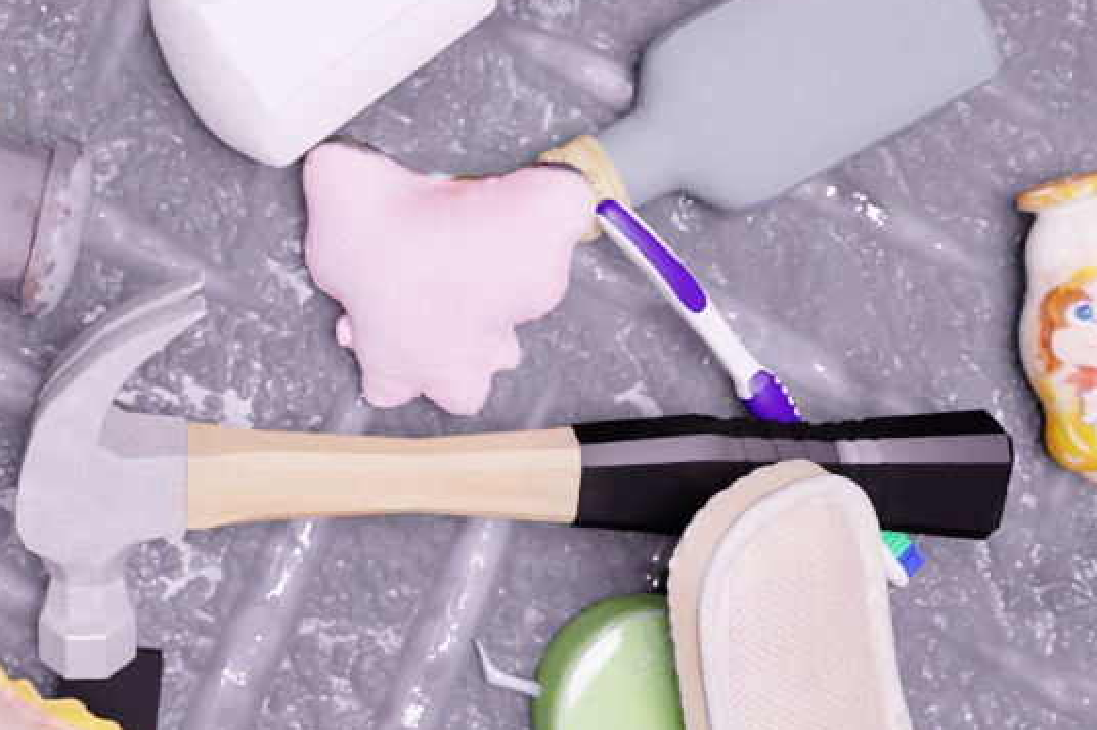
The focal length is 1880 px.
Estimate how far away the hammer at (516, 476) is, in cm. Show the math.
Edge pixels: (44, 601), (1013, 444)
Real size across the view ≈ 32.5 cm
Size in the image = sqrt((1013 - 44)^2 + (601 - 444)^2) = 982 px
Distance = focal length * real size / size in the image = 1880 * 32.5 / 982 = 62.2 cm
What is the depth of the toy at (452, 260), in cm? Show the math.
Edge pixels: (304, 199), (602, 199)
Real size across the view ≈ 10.1 cm
Size in the image = 602 - 304 = 298 px
Distance = focal length * real size / size in the image = 1880 * 10.1 / 298 = 63.7 cm
